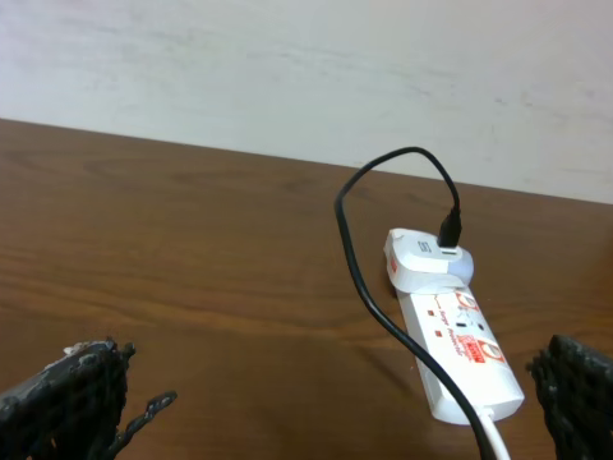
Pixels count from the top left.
Q: With the least rotation, the arm should get the white plug at pixel <432, 256> off the edge of the image. Should the camera yaw left or right?
A: Left
Q: From the camera's point of view, which way should the gripper move to reach the socket at pixel <456, 325>, right or left?
A: Right
